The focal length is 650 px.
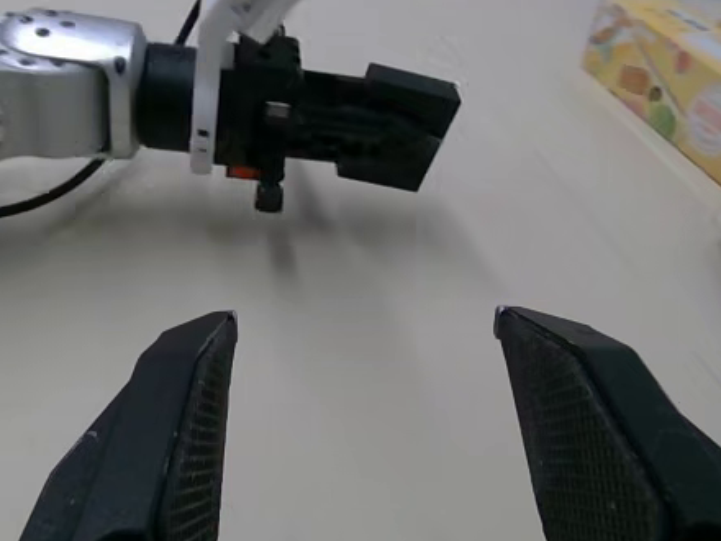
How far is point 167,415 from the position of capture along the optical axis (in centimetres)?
6.7

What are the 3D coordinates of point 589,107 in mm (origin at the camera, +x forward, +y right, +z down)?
(513, 175, -126)

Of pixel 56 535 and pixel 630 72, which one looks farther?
pixel 630 72

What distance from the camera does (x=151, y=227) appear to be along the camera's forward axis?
0.30 metres

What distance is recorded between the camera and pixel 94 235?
0.29m

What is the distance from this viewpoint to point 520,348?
98 mm

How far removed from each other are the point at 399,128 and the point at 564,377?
22.9cm

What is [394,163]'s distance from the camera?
0.30 metres

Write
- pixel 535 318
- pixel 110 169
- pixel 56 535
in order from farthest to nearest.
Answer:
pixel 110 169 → pixel 535 318 → pixel 56 535

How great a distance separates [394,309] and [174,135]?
0.411 ft

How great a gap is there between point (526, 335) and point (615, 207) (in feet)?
1.11

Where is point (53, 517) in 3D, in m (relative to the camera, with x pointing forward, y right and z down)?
(0.059, -0.029, 0.023)

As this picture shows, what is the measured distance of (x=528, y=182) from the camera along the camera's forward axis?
16.00 inches

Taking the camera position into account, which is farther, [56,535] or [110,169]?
[110,169]

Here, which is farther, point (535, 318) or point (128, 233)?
point (128, 233)

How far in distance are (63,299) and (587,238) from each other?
0.28m

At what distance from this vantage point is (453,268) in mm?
324

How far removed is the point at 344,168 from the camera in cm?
30.2

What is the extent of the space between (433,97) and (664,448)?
9.63 inches

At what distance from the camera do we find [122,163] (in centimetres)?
33.8

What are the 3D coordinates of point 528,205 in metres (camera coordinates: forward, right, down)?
(0.385, 0.097, -0.038)

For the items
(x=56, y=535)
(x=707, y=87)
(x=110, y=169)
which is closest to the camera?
(x=56, y=535)

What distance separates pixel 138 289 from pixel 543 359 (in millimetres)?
218
